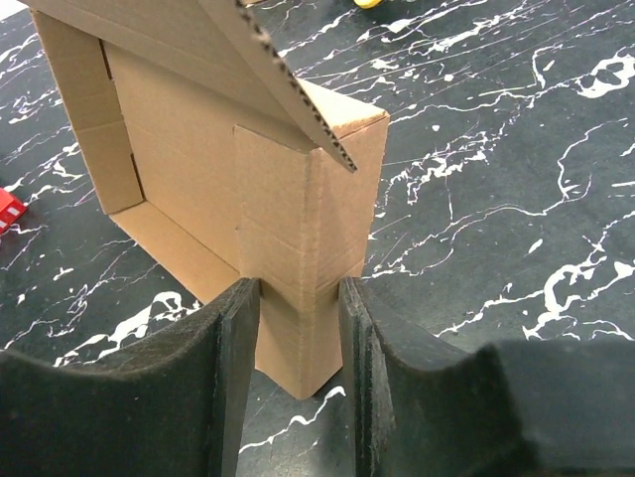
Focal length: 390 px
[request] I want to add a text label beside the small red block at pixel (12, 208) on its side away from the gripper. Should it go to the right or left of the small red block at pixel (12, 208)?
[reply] left
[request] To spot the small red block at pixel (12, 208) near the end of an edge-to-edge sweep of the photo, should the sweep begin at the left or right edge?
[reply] right
